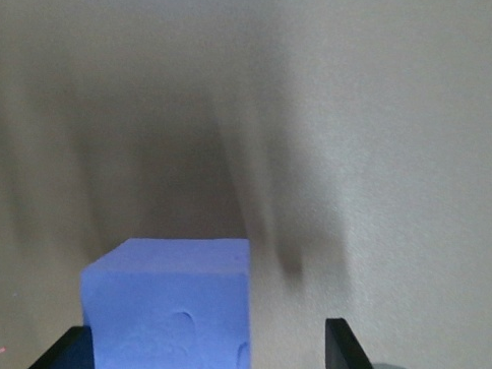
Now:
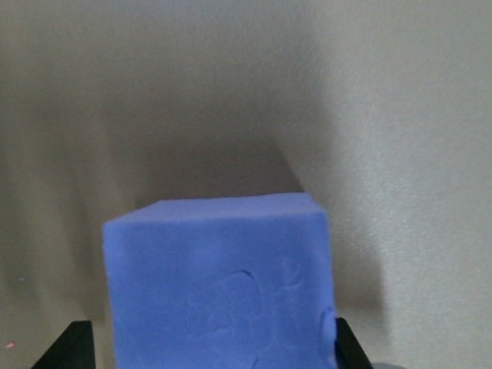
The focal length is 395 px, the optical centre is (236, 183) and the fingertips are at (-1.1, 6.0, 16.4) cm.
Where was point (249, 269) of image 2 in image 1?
[188, 311]
